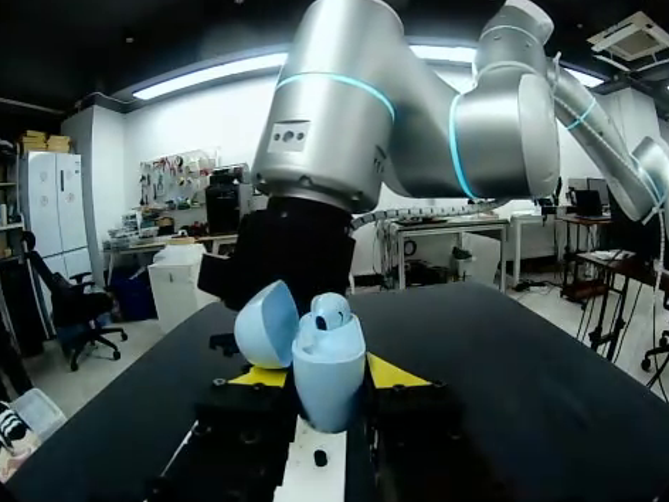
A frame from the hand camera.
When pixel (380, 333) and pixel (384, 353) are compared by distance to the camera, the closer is pixel (384, 353).
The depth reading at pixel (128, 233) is 2.77 m.
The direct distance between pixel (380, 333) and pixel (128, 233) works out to 3.32 m.
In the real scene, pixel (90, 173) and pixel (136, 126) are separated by 0.96 m, point to point.
